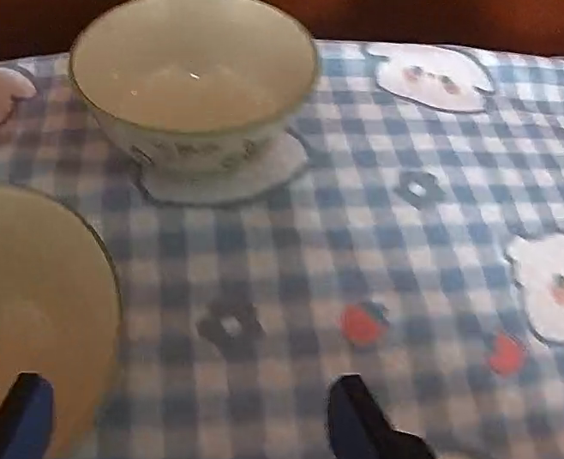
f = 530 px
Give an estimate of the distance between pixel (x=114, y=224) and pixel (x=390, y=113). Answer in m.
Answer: 0.195 meters
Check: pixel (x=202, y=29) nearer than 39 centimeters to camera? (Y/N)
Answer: Y
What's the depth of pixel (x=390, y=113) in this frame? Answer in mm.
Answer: 346 millimeters
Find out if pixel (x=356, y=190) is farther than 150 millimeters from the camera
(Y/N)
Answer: Y
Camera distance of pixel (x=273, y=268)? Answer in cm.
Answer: 26.3 centimeters
